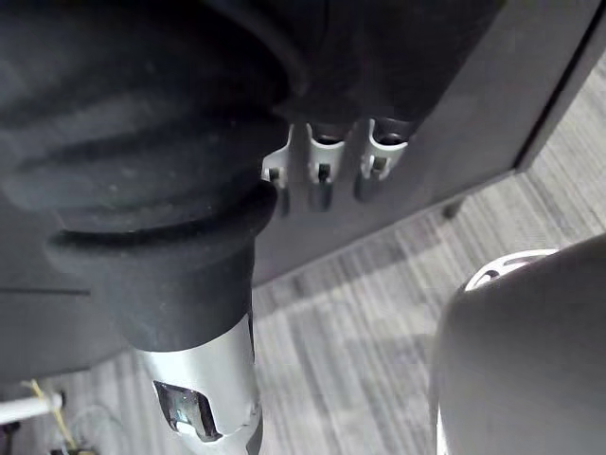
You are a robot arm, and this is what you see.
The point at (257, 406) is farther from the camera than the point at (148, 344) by 2.7 centimeters.
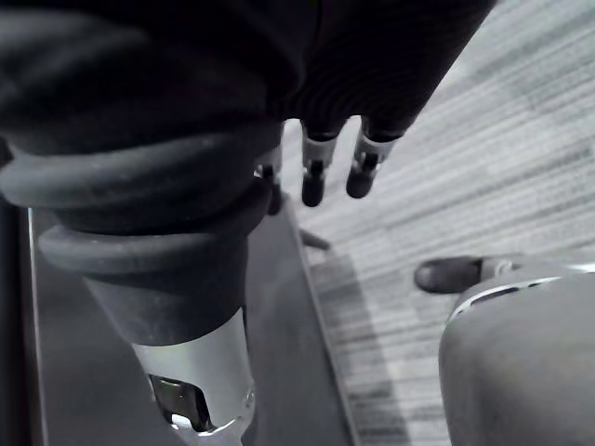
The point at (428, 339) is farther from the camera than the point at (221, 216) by 50.9 centimeters.
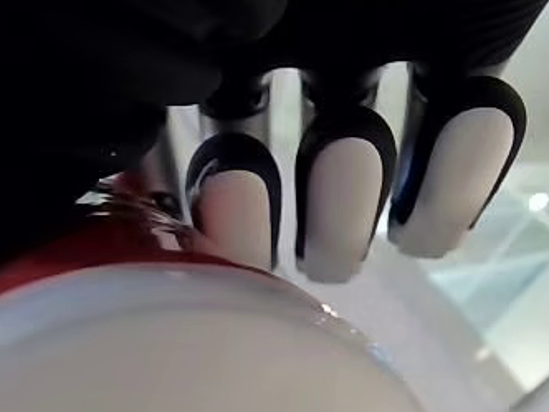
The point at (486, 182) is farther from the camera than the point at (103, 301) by 3.8 centimeters.
